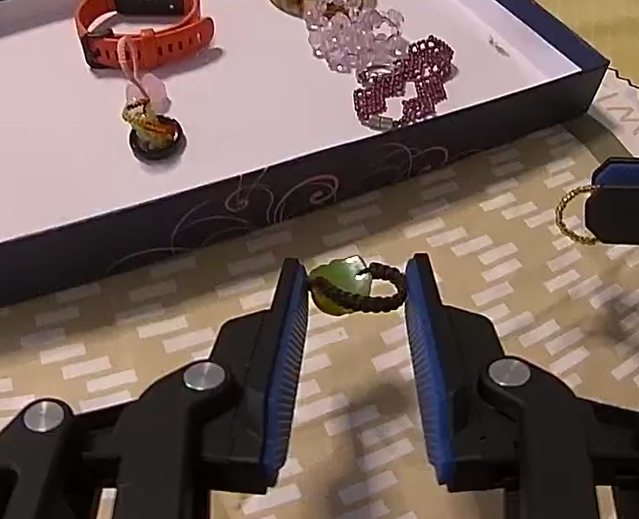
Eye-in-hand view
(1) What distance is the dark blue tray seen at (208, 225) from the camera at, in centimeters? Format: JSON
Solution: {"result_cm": 17.3}
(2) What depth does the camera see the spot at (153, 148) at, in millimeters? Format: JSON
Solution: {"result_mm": 200}
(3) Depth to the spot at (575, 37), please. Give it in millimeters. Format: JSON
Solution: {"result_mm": 226}
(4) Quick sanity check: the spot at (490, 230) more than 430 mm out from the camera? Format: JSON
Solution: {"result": false}
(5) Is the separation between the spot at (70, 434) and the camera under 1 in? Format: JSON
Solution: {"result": false}
